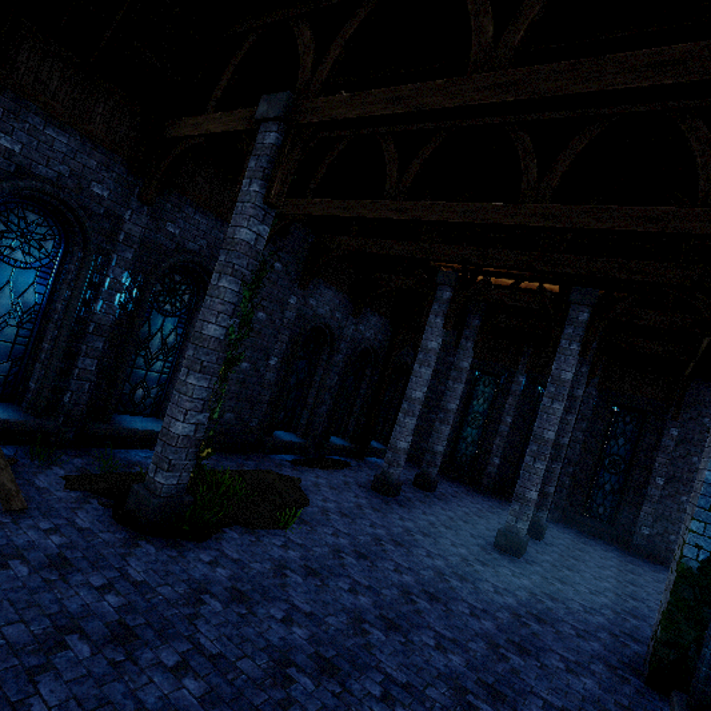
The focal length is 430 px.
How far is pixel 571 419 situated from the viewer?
44.0 ft

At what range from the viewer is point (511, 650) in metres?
5.99

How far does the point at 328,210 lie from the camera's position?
10246 millimetres

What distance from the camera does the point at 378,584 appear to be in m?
6.85

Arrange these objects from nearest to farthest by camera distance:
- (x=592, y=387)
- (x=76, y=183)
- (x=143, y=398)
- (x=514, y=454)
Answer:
1. (x=76, y=183)
2. (x=143, y=398)
3. (x=592, y=387)
4. (x=514, y=454)

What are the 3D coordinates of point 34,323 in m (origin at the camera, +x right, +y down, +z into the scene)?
(-6.16, -0.59, 8.52)

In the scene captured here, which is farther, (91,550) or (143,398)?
(143,398)

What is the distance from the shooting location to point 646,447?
1615 centimetres

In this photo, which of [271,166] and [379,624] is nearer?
[379,624]

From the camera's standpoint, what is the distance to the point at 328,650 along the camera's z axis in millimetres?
4842

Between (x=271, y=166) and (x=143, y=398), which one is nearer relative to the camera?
(x=271, y=166)

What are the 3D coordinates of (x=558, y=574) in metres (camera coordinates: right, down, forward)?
(5.09, 5.49, 10.23)

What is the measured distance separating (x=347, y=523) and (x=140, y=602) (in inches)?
206

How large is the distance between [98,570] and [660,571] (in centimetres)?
1683

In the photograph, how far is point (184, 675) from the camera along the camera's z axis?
12.8ft

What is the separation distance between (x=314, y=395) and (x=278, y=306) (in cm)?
363

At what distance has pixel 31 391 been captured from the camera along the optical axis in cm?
831

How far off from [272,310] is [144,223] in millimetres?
4193

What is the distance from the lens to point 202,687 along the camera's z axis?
150 inches

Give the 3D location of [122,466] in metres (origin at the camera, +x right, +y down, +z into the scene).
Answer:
(-4.77, 2.30, 8.86)

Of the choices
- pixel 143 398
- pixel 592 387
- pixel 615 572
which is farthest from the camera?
pixel 592 387

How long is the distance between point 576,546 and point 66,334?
15708 mm

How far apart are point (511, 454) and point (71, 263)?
17.4 metres
